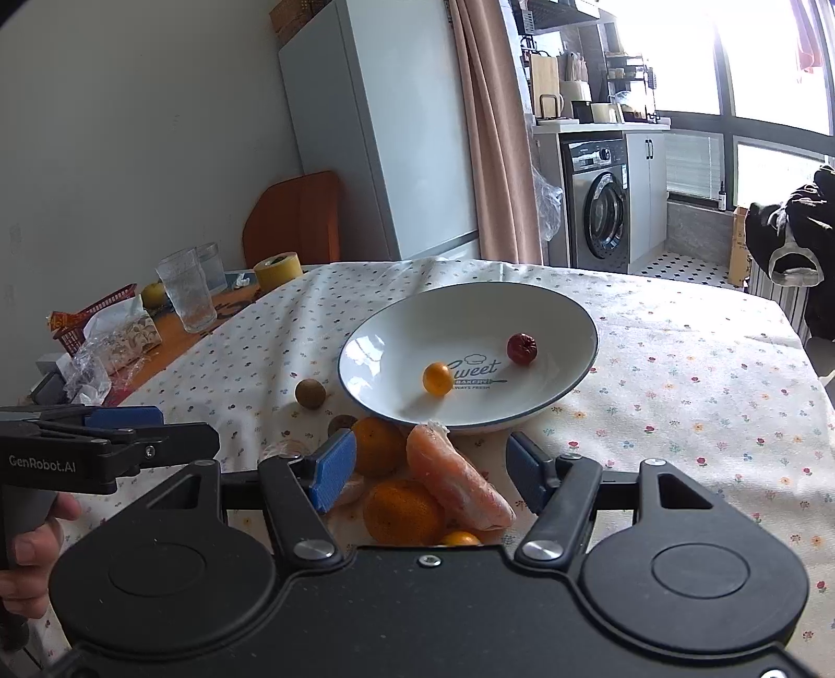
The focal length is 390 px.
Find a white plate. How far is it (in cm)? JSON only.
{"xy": [459, 326], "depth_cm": 37.3}
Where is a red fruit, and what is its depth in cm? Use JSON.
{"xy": [520, 344], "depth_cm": 30.6}
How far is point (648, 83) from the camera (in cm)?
182.8
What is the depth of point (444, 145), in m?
1.086
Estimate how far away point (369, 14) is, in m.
0.781
